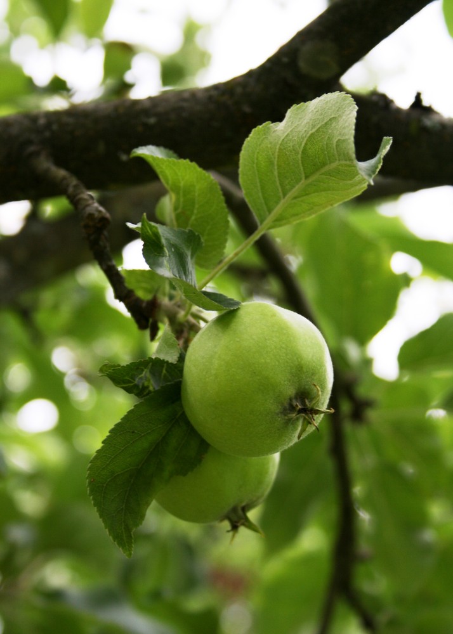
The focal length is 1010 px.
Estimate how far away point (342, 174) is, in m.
0.30
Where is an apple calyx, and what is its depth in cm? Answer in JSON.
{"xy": [308, 411], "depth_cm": 29.3}
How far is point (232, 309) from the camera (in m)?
0.30
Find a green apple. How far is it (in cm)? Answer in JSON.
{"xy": [257, 379], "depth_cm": 28.8}
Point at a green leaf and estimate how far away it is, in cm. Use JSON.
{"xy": [142, 461], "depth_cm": 31.9}
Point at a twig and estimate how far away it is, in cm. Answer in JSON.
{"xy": [93, 232], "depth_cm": 33.8}
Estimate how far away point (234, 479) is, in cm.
31.9
